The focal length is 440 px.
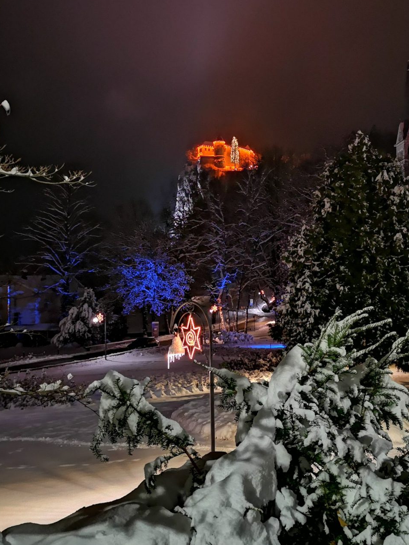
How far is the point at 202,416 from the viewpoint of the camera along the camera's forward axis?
33.4 feet

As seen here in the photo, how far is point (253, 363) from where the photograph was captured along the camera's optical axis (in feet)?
55.9

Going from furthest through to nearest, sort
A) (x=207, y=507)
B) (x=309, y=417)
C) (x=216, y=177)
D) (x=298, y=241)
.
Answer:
(x=216, y=177) > (x=298, y=241) > (x=309, y=417) > (x=207, y=507)

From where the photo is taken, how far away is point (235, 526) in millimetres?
2083

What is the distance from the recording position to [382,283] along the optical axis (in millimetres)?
10656

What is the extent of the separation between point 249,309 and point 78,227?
2430 cm

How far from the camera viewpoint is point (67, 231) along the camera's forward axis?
1303 inches

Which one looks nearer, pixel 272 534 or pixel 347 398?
pixel 272 534

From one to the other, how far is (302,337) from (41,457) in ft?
22.2

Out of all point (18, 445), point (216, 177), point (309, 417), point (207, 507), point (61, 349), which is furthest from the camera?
point (216, 177)

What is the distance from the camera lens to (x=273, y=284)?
2882 cm

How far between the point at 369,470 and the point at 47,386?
2920 mm

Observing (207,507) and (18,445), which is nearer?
(207,507)

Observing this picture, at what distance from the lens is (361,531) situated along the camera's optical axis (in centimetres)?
242

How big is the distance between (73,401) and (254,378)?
232 inches

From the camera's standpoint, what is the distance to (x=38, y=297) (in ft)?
129

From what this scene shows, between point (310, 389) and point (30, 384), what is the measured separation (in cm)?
1476

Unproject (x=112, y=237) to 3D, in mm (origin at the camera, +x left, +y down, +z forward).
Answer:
(7626, -2923, 36073)

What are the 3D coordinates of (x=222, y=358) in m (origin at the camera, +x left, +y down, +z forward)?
(-0.81, 3.86, 19.49)

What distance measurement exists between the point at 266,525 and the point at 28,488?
5.47 meters

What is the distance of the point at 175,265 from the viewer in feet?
106

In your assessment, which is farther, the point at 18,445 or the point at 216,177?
the point at 216,177

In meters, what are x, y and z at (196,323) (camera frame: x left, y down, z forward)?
(0.64, 3.98, 34.32)
